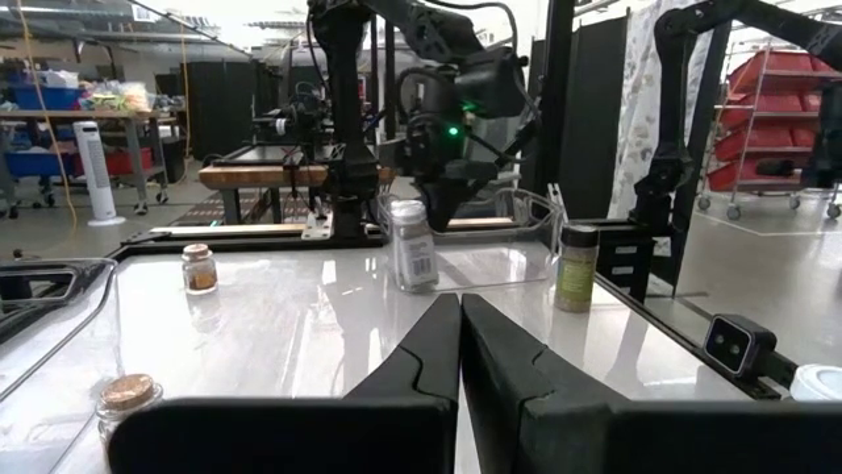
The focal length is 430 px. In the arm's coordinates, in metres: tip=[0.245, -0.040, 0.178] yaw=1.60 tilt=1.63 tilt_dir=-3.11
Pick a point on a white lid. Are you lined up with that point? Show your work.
White lid: pixel (817, 383)
Going straight down, the gripper lands: below the image
Error right in the image ~ 0.289 m
Error up in the image ~ 0.182 m
Image right, in the arm's axes = (cos(yaw), sin(yaw)) = (cos(1.60), sin(1.60)) = (-0.029, 1.000)
Image up, in the arm's axes = (-sin(yaw), cos(yaw)) = (-1.000, -0.029)
Move = error right * image right + error up * image up = 0.289 * (-0.029, 1.000) + 0.182 * (-1.000, -0.029) = (-0.190, 0.284) m
Target = tip + move = (0.245, -0.040) + (-0.190, 0.284) = (0.055, 0.244) m
Distance to move = sqrt((-0.190)**2 + 0.284**2) = 0.342 m
Lined up (within 0.02 m)? 0.342 >= 0.02, so no
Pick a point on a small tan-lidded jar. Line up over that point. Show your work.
Small tan-lidded jar: pixel (133, 393)
Going straight down, the gripper lands: below the image
Error right in the image ~ -0.211 m
Error up in the image ~ 0.146 m
Image right, in the arm's axes = (cos(yaw), sin(yaw)) = (cos(1.60), sin(1.60)) = (-0.029, 1.000)
Image up, in the arm's axes = (-sin(yaw), cos(yaw)) = (-1.000, -0.029)
Move = error right * image right + error up * image up = -0.211 * (-0.029, 1.000) + 0.146 * (-1.000, -0.029) = (-0.140, -0.215) m
Target = tip + move = (0.245, -0.040) + (-0.140, -0.215) = (0.105, -0.255) m
Distance to move = sqrt((-0.140)**2 + (-0.215)**2) = 0.257 m
Lined up already (within 0.02 m)? 0.257 >= 0.02, so no
